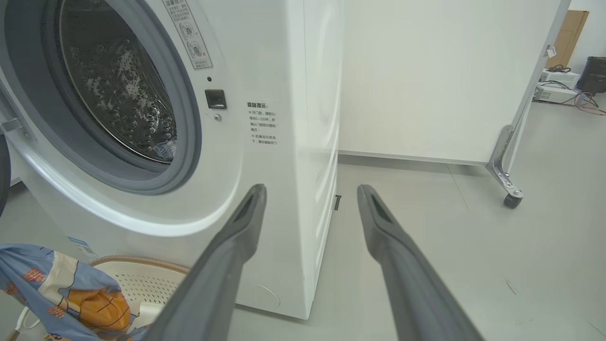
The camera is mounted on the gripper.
Kindly provide the distance between the point at [369, 18] and the point at [546, 327]. Give it in centimeters.
95.5 cm.

What distance separates the point at [546, 327] from the camera in centimeters?
46.6 cm.

Compute the depth of the point at [184, 197] in camera coordinates. Give it in centimeters.
38.1 cm.

Can you tell if the point at [114, 277] is more than 100 cm away from the camera?
No.

The point at [139, 199] is it farther from camera than the point at [166, 51]?
Yes.

